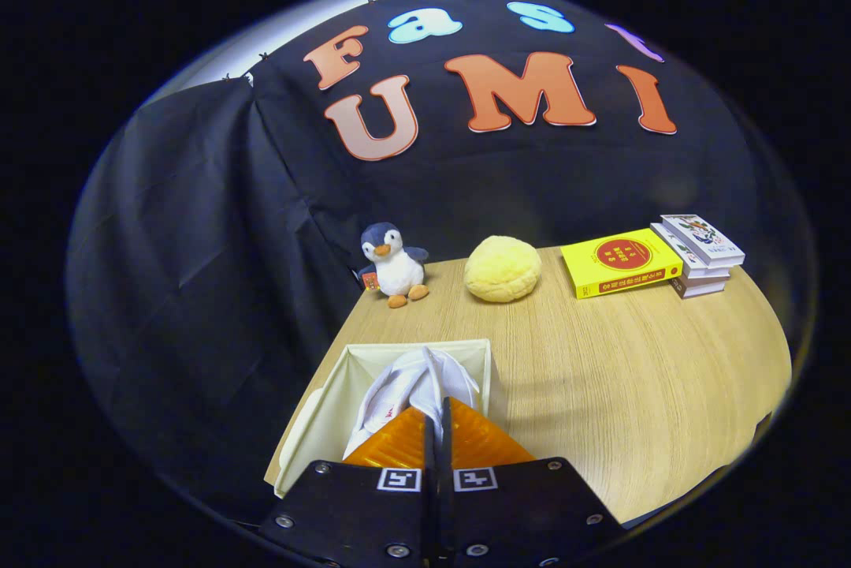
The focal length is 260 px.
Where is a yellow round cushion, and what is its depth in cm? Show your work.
Position in the image: (503, 263)
Endpoints: (465, 269), (540, 269)
Apparent span = 540 - 465 = 75 px
Real span: about 15.3 cm
Distance = focal length * real span / apparent span = 260 * 15.3 / 75 = 53.0 cm
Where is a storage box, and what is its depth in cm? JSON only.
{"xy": [325, 420], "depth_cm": 24.6}
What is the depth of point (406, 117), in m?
0.557
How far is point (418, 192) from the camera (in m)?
0.738
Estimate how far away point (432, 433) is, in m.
0.105
